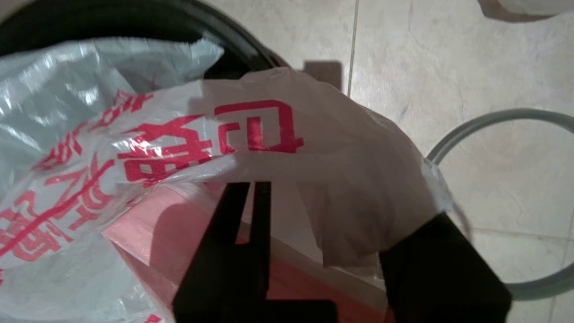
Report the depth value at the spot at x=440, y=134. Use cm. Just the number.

42.3

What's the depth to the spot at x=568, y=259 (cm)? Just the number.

43.1

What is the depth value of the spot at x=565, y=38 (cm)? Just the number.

38.0

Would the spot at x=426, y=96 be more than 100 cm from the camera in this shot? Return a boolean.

false

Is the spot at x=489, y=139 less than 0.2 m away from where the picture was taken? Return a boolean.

false

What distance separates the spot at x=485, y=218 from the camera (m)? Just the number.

0.438

